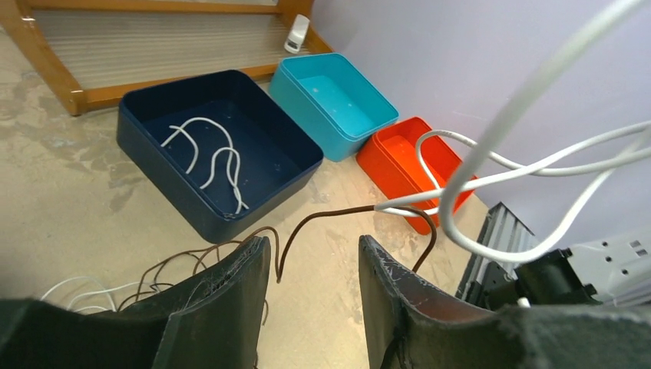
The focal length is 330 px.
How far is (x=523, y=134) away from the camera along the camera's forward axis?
0.66 metres

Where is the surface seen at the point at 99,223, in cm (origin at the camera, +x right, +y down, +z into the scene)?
(-22.2, 3.4, 31.4)

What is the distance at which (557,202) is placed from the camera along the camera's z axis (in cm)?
68.1

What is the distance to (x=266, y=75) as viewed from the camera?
1.851 feet

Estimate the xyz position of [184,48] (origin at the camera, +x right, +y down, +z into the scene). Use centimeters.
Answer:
(-23.2, -22.2, 52.1)

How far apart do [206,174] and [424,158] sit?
45.6cm

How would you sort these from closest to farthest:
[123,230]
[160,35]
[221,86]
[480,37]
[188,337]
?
[188,337] < [123,230] < [221,86] < [160,35] < [480,37]

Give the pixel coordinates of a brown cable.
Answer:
(339, 212)

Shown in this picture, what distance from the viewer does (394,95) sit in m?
0.77

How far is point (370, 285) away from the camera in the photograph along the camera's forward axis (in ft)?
0.35

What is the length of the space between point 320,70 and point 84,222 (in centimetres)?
49.2

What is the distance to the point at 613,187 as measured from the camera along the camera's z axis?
62.0 cm

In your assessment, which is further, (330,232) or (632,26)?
(632,26)

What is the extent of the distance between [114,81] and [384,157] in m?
0.39

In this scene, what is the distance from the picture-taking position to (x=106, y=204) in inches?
12.86

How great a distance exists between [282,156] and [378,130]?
0.18 meters

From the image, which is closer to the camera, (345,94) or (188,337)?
(188,337)

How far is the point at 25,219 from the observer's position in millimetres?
287

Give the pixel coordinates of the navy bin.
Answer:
(143,127)
